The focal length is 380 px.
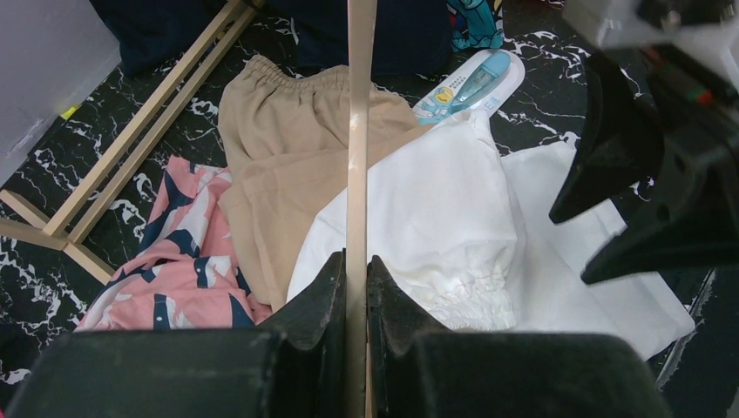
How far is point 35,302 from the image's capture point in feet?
1.503

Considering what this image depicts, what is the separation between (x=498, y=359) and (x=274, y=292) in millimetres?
350

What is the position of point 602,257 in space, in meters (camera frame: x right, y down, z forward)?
(0.143, 0.027, 0.222)

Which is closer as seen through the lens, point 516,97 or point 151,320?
point 151,320

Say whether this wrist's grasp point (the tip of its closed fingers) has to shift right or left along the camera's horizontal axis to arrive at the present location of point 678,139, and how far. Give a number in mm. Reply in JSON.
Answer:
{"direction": "right", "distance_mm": 138}

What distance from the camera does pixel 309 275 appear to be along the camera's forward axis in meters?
0.323

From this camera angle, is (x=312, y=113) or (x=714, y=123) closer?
(x=714, y=123)

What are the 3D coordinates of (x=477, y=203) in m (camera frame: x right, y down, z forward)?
(0.097, -0.008, 0.316)

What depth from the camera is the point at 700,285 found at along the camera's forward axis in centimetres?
36.1

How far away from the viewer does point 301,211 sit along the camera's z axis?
39.1 cm

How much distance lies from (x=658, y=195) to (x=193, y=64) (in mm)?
523

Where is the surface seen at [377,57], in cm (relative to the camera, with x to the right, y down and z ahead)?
(1.9, -19.9, 48.4)

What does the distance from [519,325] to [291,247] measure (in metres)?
0.226

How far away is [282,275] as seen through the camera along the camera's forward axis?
36.7 centimetres

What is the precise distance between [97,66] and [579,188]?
66.0cm

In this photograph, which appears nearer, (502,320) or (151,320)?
(502,320)

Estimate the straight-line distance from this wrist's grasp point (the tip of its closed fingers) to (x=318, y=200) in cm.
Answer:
25.3

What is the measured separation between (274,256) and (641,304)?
35.0 centimetres

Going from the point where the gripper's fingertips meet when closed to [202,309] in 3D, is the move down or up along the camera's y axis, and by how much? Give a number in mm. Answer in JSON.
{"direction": "down", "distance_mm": 76}

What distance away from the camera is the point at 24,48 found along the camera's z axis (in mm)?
494

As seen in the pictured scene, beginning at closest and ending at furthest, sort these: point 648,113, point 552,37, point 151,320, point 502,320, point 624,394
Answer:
point 624,394
point 648,113
point 502,320
point 151,320
point 552,37

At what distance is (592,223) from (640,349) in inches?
5.07

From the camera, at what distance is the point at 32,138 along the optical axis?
0.544 m

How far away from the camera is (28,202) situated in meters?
0.501

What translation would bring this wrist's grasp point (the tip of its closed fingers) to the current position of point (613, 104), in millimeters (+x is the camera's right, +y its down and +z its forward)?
(144, -79, 61)

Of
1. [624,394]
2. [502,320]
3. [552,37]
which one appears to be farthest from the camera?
[552,37]

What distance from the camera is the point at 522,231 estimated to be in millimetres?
321
